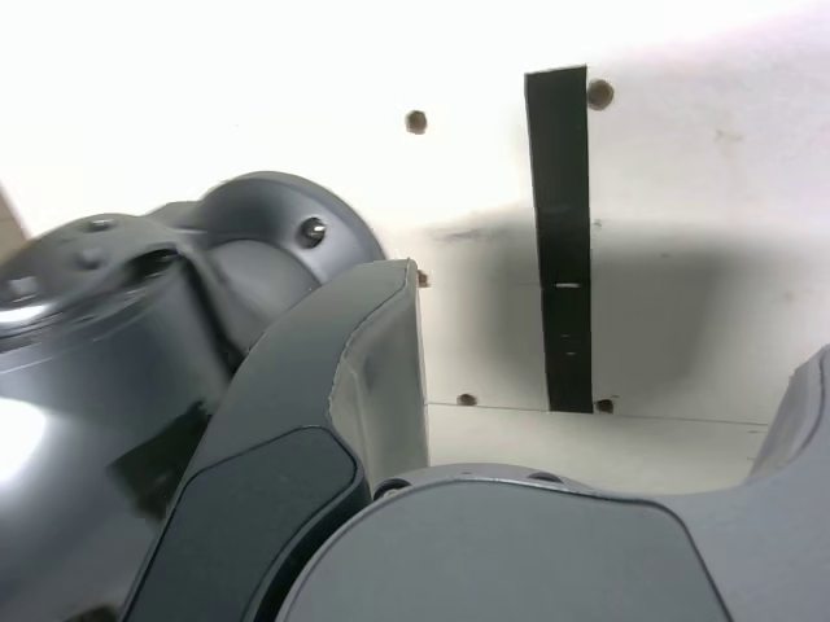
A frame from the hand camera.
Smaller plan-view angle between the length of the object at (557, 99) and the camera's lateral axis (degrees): 79°
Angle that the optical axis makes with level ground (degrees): 54°
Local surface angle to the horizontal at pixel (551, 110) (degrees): 0°
